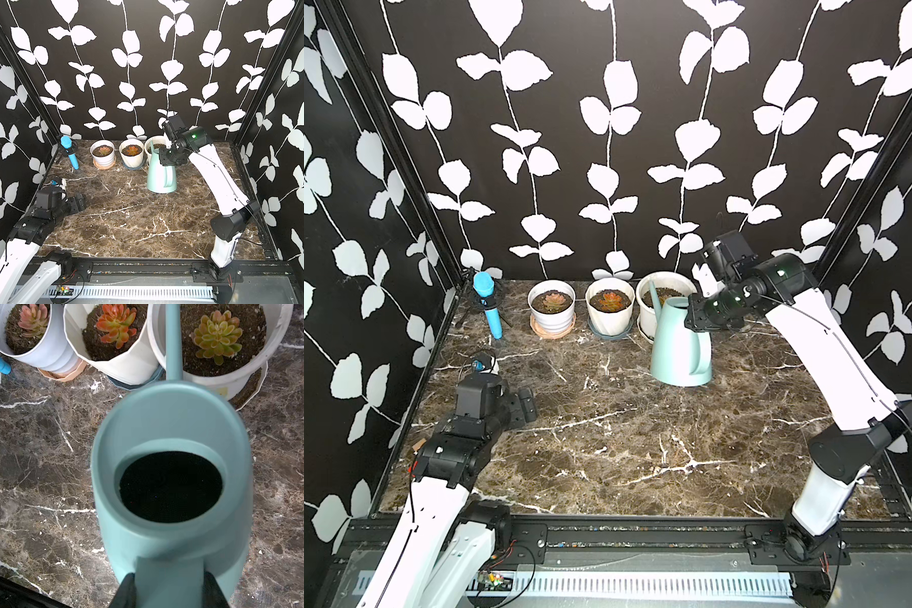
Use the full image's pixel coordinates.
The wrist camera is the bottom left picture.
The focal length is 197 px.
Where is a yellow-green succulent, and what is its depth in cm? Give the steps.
Pixel: (217, 338)
Edge pixels: (197, 345), (242, 329)
Span in the image = sqrt((242 - 197)^2 + (345 - 329)^2) = 48 px
Actual span: about 6.1 cm
Depth = focal length * actual span / span in the image = 197 * 6.1 / 48 = 25.0 cm
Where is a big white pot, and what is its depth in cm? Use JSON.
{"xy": [280, 323], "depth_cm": 21.6}
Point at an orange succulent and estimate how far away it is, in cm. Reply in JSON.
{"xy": [116, 322], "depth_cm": 30.0}
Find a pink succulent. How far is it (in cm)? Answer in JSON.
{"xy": [33, 319], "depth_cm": 33.7}
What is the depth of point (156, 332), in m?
0.252
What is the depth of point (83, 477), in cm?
43.2
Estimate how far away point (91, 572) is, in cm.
42.8
